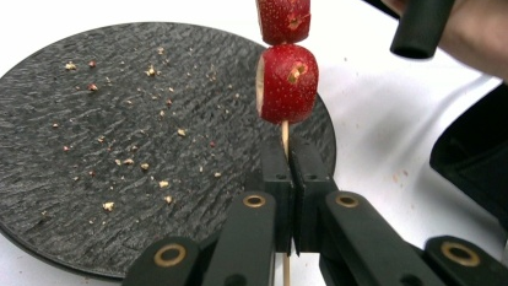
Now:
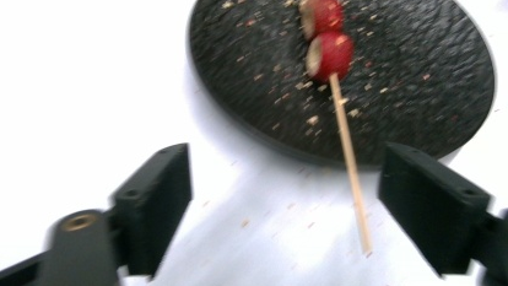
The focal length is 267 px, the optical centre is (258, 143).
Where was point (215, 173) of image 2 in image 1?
out of view
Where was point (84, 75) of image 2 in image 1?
out of view
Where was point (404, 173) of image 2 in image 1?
on the gripper
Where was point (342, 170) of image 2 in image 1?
hidden
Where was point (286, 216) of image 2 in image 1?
out of view
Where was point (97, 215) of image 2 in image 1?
on the gripper
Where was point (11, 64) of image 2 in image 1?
out of view
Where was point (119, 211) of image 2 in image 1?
on the gripper
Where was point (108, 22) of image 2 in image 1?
out of view
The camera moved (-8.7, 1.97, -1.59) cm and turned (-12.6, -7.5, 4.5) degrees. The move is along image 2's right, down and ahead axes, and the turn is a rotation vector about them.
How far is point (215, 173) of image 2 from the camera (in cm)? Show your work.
In image 1: out of view, so can't triangulate
Depth by eye ≈ 15.6 cm
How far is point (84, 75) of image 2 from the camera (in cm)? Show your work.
In image 1: out of view, so can't triangulate
Depth by eye ≈ 18.2 cm
